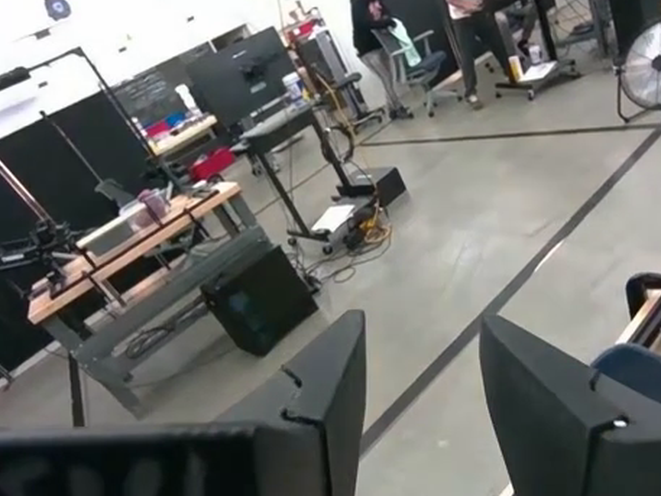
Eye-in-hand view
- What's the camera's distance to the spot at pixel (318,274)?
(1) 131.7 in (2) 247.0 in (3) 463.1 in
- 1
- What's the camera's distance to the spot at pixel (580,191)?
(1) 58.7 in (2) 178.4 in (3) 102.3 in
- 3
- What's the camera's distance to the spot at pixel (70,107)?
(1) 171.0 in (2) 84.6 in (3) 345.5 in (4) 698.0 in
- 1
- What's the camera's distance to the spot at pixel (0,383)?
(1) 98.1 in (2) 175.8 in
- 2
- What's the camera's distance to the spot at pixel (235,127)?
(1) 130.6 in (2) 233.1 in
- 1
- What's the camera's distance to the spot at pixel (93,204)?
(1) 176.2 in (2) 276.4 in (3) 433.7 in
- 1
